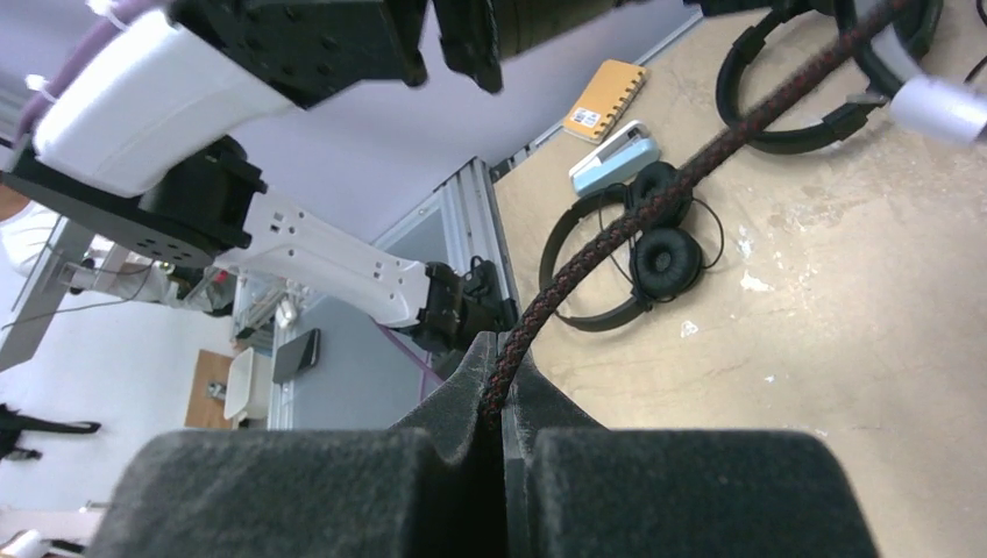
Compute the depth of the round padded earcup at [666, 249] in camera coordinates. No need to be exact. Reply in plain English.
Roughly 0.48 m from the viewpoint.
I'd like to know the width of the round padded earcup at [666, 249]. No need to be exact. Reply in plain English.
0.06 m wide.
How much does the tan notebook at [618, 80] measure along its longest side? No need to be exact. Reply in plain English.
It's 0.11 m long.
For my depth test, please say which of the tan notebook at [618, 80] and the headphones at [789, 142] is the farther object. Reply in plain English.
Farther: the tan notebook
